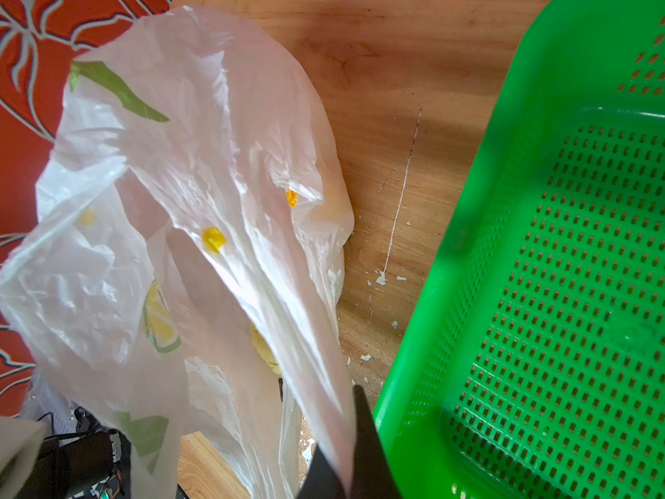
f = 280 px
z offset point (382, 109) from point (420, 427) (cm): 9.8
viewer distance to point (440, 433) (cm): 22.8
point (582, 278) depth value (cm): 19.3
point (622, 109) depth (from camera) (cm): 19.2
